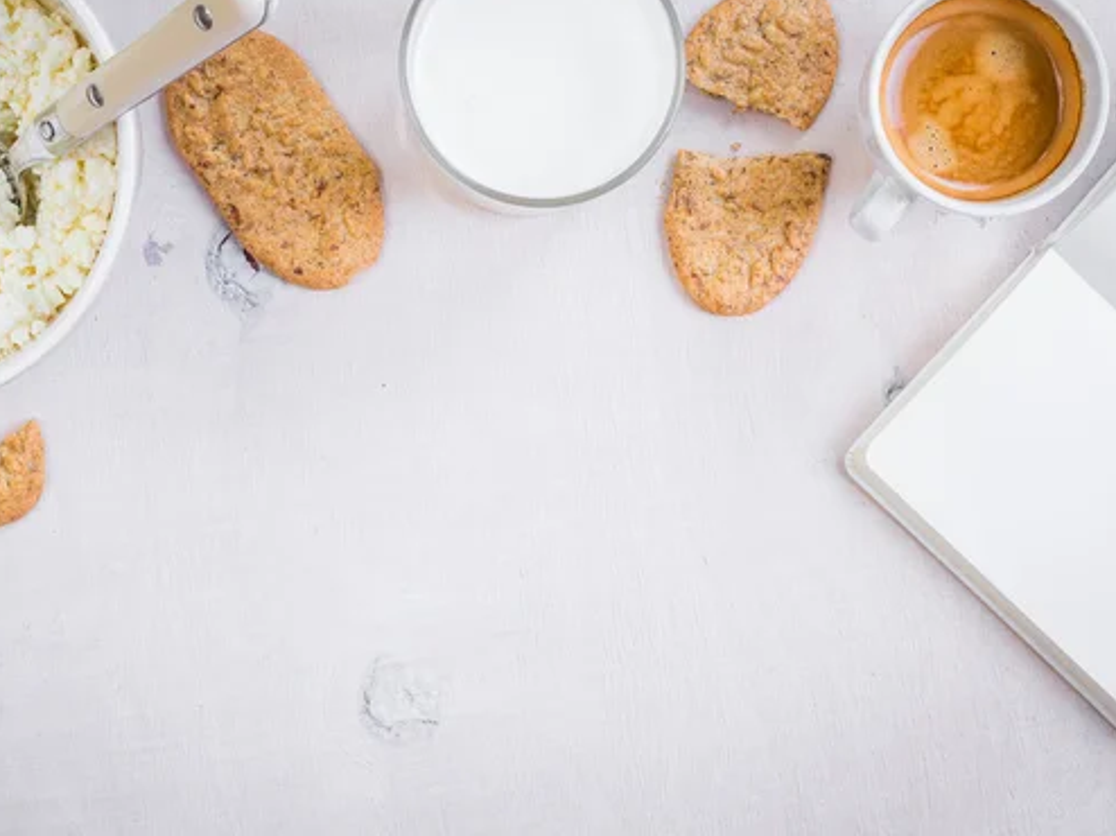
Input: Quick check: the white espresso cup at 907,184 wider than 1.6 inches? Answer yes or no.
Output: yes
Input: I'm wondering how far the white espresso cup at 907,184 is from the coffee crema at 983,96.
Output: Just about 1.7 inches.
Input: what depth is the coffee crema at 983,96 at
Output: That's 24.6 inches.
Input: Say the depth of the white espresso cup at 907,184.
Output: Estimated at 23.8 inches.
